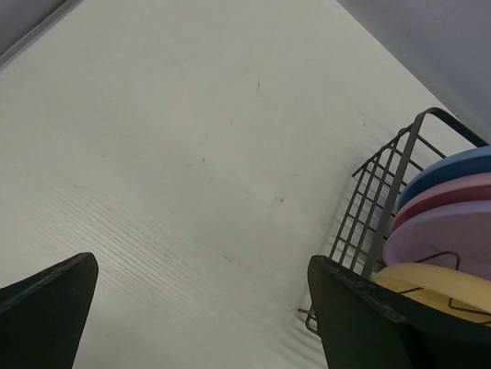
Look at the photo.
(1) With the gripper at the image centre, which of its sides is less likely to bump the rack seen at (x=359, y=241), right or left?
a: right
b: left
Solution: b
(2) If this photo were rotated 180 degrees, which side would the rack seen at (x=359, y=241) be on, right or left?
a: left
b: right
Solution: a
